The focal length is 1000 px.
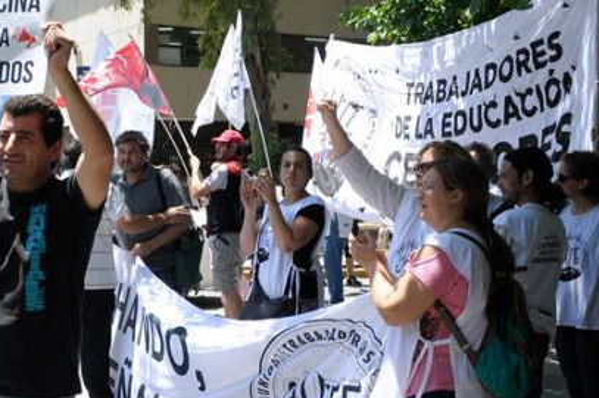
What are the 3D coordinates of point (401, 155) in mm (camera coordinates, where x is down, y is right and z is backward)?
(-283, 663, -6878)

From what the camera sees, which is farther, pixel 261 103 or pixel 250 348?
pixel 261 103

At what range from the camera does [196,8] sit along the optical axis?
25457mm

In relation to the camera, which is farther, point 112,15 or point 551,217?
point 112,15

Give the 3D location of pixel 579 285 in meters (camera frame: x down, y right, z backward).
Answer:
(0.48, 1.53, -5.77)

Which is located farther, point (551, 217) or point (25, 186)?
point (551, 217)

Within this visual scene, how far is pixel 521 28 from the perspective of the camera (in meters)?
6.03

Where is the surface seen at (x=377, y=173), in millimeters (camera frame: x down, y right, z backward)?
(-130, 397, -5349)

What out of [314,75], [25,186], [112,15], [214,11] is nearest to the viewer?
[25,186]

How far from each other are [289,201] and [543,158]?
1.60m

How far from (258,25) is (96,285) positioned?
19414 mm

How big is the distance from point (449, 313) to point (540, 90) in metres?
2.43

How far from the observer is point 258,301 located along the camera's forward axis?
6.12 m

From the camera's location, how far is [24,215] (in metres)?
3.32

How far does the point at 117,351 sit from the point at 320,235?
1.66m

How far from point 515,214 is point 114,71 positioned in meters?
4.23

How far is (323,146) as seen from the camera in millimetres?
6618

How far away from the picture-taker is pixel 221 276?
8.62 m

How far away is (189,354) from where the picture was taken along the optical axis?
18.7ft

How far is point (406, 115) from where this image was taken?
6.85 m

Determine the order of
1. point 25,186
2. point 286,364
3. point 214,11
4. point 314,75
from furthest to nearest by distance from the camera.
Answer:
point 214,11, point 314,75, point 286,364, point 25,186

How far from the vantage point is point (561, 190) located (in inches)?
212

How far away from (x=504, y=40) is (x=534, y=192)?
129 centimetres
